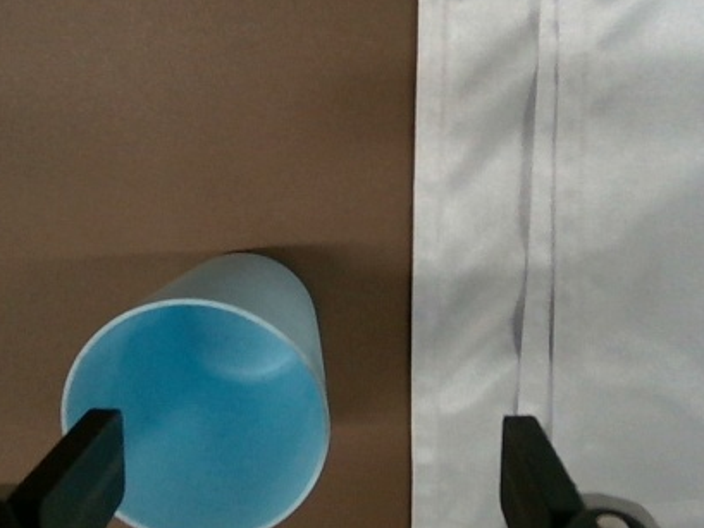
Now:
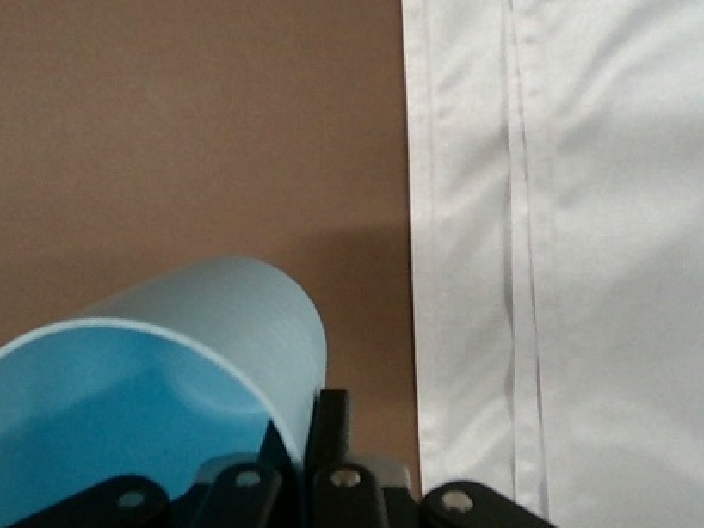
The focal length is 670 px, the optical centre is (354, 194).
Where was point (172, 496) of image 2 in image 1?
moved
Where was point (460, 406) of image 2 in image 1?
[460, 338]
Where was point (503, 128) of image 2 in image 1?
[532, 15]
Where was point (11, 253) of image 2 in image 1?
out of view
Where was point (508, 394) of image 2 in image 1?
[516, 326]
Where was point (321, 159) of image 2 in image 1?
[312, 43]
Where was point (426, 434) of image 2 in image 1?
[420, 367]
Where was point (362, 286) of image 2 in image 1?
[355, 197]
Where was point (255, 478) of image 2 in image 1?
on the gripper
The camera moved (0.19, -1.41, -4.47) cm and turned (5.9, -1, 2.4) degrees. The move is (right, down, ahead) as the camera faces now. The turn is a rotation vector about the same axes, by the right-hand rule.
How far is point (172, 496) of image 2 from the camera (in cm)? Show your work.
Match in image 1: it moved, so can't triangulate
Depth ≈ 18.6 cm
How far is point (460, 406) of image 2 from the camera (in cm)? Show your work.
Match in image 1: (460, 338)
Lens distortion: small
With the camera's turn undone = (460, 338) rotated by (-5.9, 1, -2.4) degrees = (483, 408)
Shift in x = 483 - 460 = 23 px
Pixels from centre = 483 - 354 = 129 px
Depth = (focal length * move right - pixels from centre * move ahead) / shift = (670 * 0.19 - 129 * (-4.47)) / 23 = (127.3 - (-576.63)) / 23 = 703.93 / 23 = 30.6 cm
